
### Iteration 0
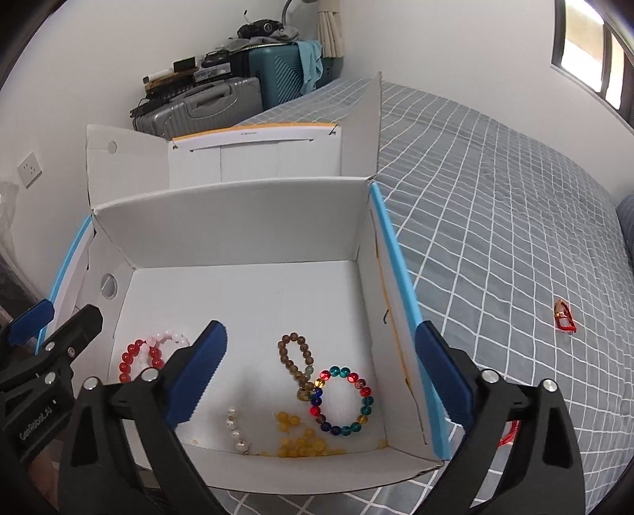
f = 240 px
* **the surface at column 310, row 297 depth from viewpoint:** 10.9 inches
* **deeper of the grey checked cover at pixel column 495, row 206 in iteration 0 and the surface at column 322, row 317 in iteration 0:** The grey checked cover at pixel column 495, row 206 in iteration 0

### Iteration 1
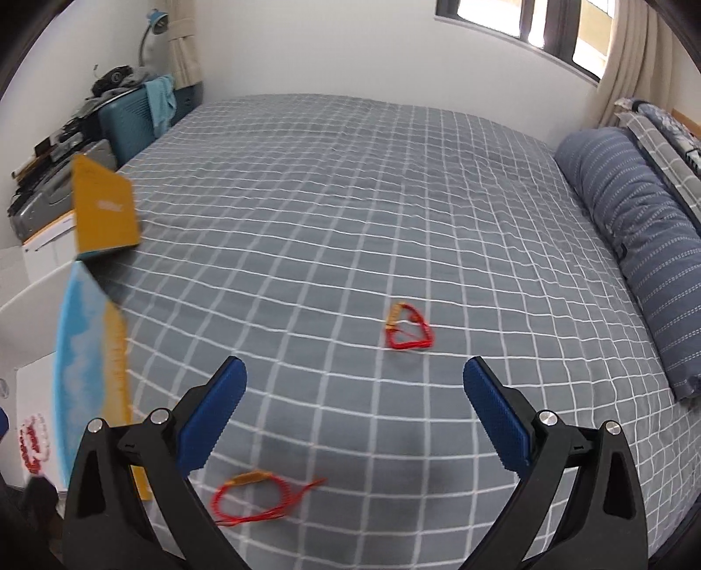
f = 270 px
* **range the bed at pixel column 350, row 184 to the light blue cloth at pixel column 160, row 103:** 36.4 inches
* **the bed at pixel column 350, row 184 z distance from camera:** 20.3 inches
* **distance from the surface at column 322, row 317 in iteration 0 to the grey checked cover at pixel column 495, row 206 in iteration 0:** 17.9 inches
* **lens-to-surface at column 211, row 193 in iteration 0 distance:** 8.5 inches
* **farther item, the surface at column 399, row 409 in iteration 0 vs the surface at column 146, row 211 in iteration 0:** The surface at column 146, row 211 in iteration 0
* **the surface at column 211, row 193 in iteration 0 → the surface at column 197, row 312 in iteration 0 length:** 5.6 inches
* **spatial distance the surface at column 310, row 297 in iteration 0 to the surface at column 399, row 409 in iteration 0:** 6.3 inches
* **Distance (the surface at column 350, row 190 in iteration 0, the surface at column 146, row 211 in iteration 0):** 8.9 inches
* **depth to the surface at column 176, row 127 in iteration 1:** 29.4 inches
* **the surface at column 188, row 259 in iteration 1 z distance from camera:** 13.6 inches
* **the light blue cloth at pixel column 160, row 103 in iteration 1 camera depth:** 25.7 inches
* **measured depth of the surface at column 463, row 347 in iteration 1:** 11.3 inches
